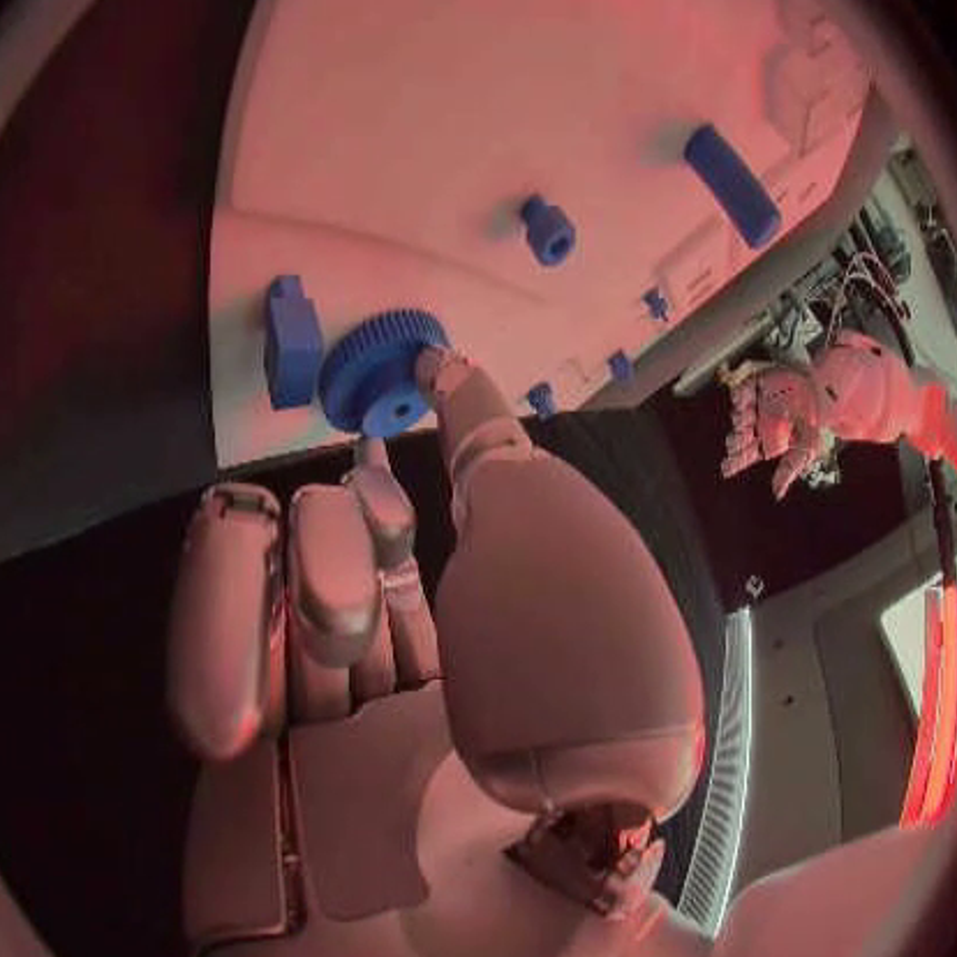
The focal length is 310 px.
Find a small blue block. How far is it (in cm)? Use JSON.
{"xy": [290, 340], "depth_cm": 7.2}
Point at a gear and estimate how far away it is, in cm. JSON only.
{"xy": [382, 373], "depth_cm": 11.6}
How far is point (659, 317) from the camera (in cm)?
18.1
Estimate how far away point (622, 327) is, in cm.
21.6
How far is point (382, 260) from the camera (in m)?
0.087
